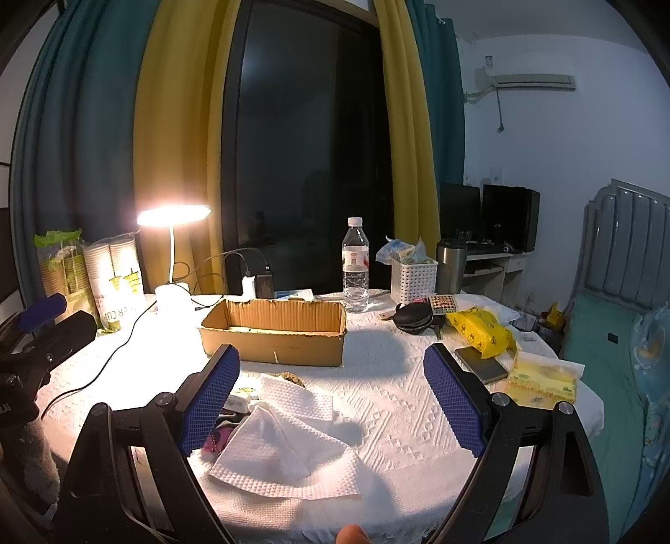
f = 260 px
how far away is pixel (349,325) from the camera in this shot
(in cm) Roughly 56.0 cm from the viewpoint.
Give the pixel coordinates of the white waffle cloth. (285,435)
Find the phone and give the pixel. (482,364)
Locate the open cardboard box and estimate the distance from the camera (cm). (274,335), 39.3 cm
